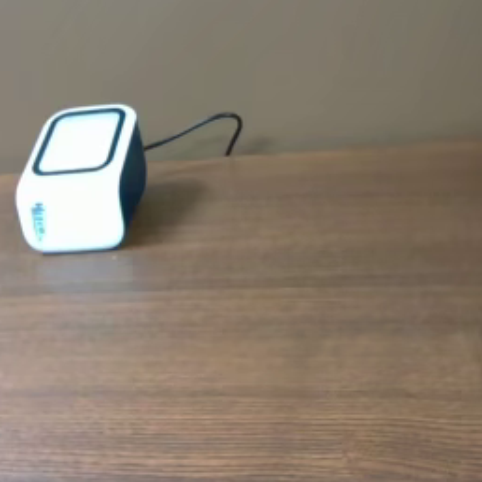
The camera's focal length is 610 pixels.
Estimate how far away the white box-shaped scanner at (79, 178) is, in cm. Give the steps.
Actual size ≈ 10.1 cm
Opposite edges: (21, 178), (144, 178)
Apparent size = 144 − 21 = 123 px
Depth = focal length × actual size / apparent size = 610 × 10.1 / 123 = 50.1 cm
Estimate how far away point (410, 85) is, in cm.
61.4
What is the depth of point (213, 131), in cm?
65.7
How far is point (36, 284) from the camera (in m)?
0.470
